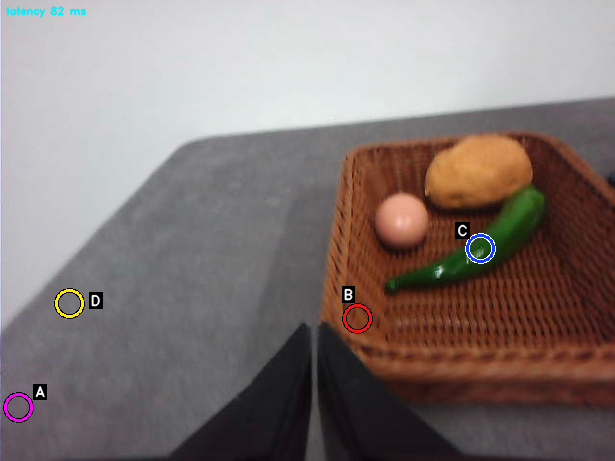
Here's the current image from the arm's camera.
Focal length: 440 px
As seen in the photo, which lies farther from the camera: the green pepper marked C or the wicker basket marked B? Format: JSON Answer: {"result": "green pepper"}
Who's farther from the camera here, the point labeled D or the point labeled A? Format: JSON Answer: {"result": "point labeled D"}
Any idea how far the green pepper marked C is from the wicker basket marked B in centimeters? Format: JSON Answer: {"result_cm": 12}
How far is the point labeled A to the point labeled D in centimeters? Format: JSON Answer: {"result_cm": 11}
